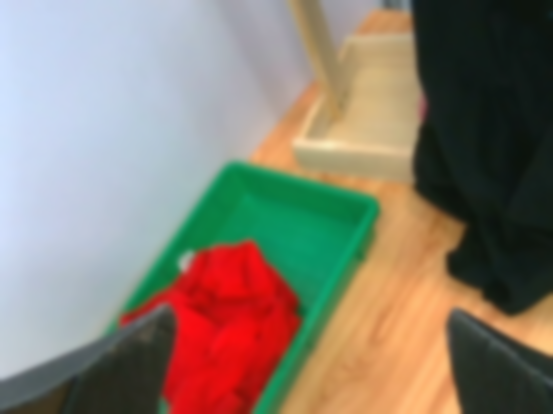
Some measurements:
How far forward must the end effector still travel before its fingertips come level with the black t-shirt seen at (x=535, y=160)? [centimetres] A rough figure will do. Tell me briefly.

Roughly 22 centimetres.

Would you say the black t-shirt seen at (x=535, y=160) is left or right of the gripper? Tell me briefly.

Right, no doubt.

